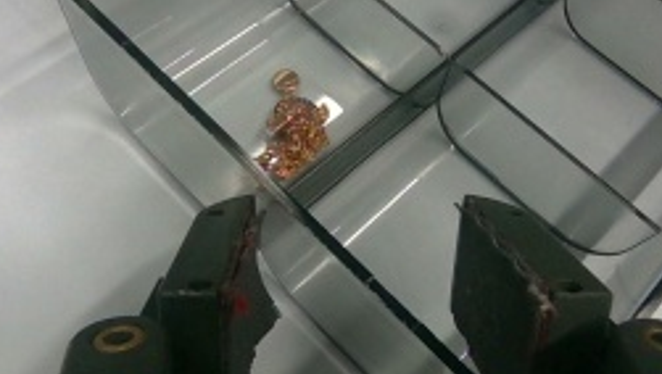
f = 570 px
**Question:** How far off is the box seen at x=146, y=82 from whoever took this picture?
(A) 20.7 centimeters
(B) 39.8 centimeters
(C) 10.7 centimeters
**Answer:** C

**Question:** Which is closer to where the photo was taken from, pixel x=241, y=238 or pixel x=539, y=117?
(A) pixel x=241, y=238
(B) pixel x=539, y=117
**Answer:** A

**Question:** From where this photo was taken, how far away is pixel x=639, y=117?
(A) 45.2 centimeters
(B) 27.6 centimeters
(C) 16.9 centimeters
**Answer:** C

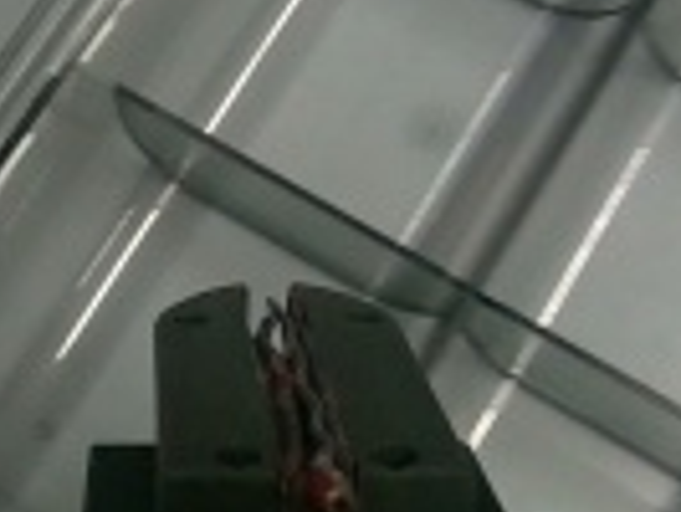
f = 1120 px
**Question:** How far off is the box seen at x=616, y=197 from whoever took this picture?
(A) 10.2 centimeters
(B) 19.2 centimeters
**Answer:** B

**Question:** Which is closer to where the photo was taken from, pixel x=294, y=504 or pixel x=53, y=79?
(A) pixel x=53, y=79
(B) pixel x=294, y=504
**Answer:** B

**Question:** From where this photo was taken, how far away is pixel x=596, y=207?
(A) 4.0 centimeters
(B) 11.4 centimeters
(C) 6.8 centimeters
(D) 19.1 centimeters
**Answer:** D

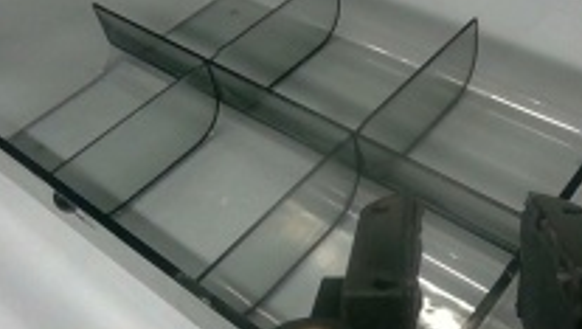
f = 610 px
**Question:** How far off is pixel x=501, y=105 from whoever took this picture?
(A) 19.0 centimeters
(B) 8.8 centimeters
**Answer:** A

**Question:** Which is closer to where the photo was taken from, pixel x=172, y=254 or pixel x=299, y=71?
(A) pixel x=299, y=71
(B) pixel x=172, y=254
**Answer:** B

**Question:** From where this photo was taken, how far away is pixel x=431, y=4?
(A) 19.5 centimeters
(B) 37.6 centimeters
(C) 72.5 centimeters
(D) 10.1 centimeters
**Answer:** A

